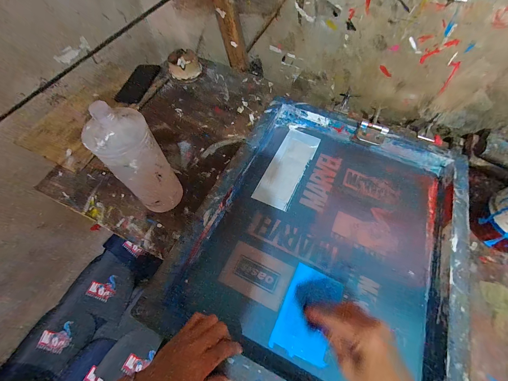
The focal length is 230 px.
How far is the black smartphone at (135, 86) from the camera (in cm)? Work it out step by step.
Edges: (152, 64), (123, 103)
True size across the view ≈ 13.8 cm
Size in the image = √((152 − 123)² + (103 − 64)²) = 49 px
Distance from the camera = focal length × true size / size in the image = 230 × 13.8 / 49 = 64.8 cm
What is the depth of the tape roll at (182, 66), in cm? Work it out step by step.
Edges: (167, 64), (201, 64)
True size across the view ≈ 9.7 cm
Size in the image = 201 − 167 = 34 px
Distance from the camera = focal length × true size / size in the image = 230 × 9.7 / 34 = 65.6 cm
